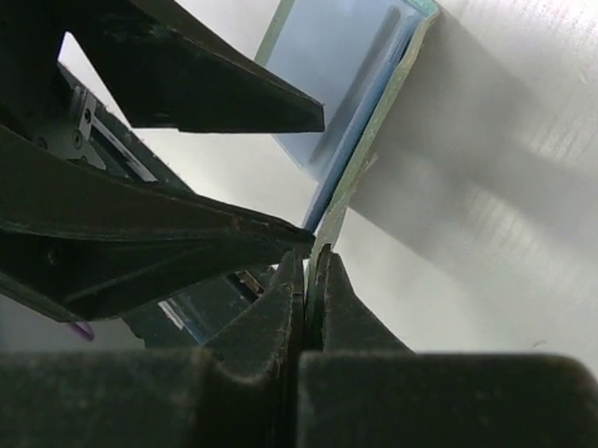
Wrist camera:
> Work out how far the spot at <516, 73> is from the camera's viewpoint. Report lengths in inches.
7.0 inches
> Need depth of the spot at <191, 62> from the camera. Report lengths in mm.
165 millimeters
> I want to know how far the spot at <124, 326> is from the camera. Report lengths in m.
0.439 meters
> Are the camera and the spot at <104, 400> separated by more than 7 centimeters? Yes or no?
No
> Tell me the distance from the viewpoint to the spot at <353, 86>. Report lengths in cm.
22.2 centimeters
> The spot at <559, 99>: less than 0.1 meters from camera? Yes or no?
No
